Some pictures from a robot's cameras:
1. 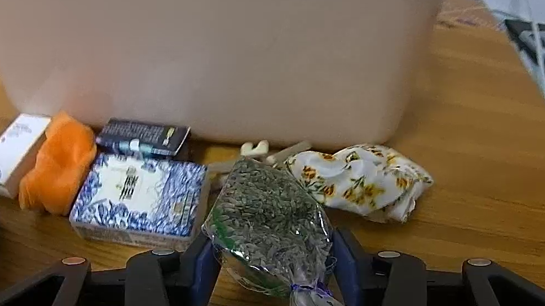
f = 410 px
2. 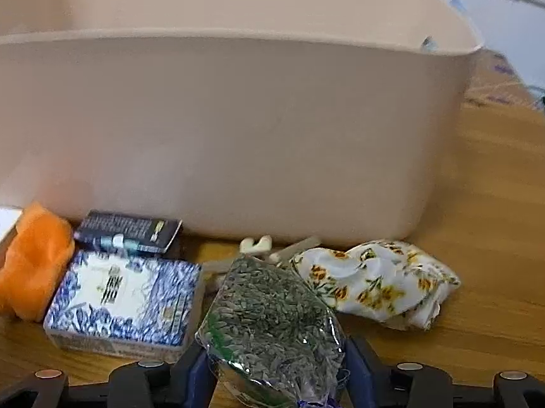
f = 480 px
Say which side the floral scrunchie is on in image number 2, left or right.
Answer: Right.
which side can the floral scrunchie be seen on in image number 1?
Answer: Right.
